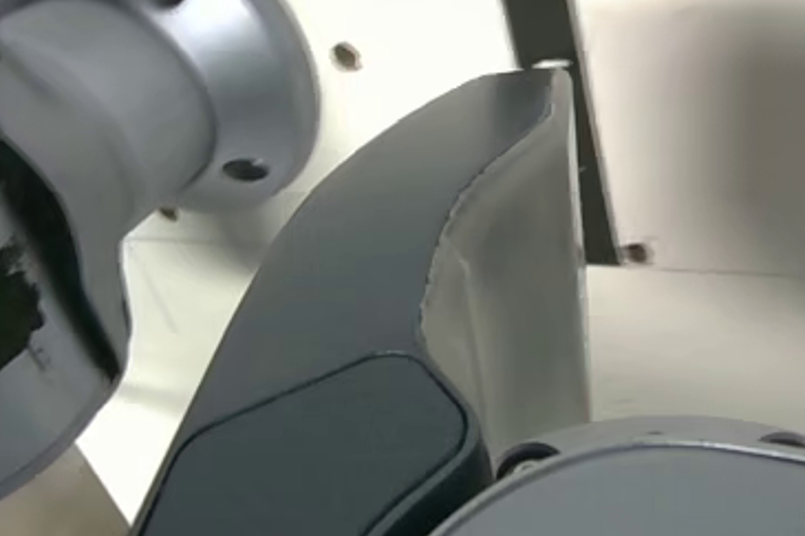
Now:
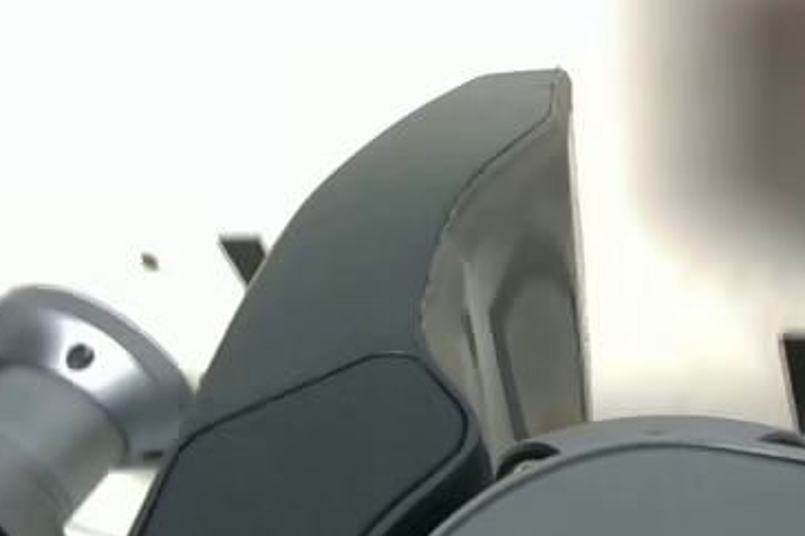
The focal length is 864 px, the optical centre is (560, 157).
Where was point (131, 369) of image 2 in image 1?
[241, 15]
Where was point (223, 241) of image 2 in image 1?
out of view
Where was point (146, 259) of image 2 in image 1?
out of view
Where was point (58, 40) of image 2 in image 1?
out of view
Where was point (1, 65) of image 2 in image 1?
out of view
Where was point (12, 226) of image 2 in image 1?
out of view
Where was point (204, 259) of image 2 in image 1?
out of view
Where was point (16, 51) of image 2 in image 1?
out of view
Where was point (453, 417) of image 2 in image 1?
on the gripper
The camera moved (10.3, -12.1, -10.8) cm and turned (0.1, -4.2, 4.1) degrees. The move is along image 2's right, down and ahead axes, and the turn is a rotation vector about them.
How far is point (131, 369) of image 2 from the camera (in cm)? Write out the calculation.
In image 1: (241, 15)
Lens distortion: small
Without the rotation = (241, 15) rotated by (-0.1, 4.2, -4.1) degrees = (302, 40)
Parallax in y = 40 - 369 = -329 px
Pixels from centre = 40 - 157 = -117 px
Depth = (focal length × move down - pixels from centre × move ahead) / parallax = (864 × (-12.1) - (-117) × (-10.8)) / (-329) = (-10454.4 - 1263.6) / (-329) = -11718 / (-329) = 35.6 cm
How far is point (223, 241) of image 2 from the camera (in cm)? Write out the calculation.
In image 1: out of view, so can't triangulate
Depth by eye ≈ 30.7 cm
